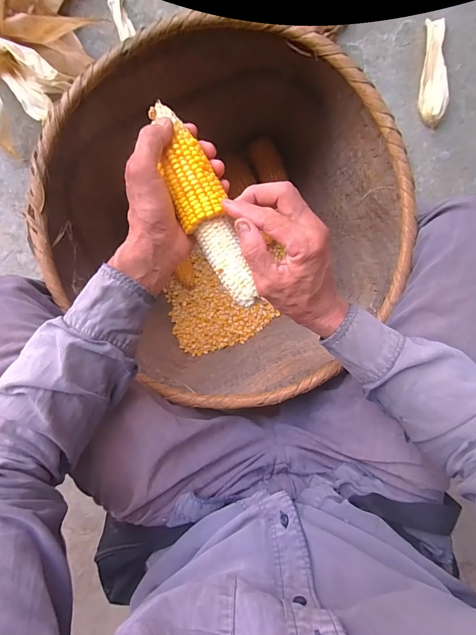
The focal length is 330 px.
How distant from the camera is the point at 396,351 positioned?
0.323 meters

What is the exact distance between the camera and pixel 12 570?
0.705ft

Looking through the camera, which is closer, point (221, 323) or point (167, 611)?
point (167, 611)

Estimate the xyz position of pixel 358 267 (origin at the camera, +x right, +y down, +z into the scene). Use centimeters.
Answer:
(23.6, -9.8, 64.3)

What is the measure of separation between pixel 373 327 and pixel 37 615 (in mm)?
338

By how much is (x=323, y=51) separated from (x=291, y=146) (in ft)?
1.008

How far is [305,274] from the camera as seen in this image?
11.59 inches

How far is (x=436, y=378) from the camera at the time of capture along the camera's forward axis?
317mm

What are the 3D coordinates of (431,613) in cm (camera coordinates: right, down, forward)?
(12.4, 19.0, 21.0)

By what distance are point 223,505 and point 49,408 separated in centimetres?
22.3

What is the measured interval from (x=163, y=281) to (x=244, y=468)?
251 millimetres

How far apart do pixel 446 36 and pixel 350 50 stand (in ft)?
0.749

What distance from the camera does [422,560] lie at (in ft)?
1.061

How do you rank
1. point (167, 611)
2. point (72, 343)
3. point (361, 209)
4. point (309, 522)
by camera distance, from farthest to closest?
point (361, 209)
point (309, 522)
point (72, 343)
point (167, 611)

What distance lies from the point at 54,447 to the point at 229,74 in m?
0.559

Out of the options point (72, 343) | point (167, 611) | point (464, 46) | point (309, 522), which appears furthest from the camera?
point (464, 46)

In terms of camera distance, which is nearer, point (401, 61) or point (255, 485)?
point (255, 485)

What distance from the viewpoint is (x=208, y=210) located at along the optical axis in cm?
31.1

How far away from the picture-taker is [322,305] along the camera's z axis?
316 millimetres

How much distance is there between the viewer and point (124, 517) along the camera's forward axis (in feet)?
1.247

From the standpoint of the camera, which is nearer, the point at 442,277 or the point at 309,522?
the point at 309,522

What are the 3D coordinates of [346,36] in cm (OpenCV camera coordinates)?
(24.7, -63.6, 74.4)

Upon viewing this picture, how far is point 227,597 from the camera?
0.228 meters
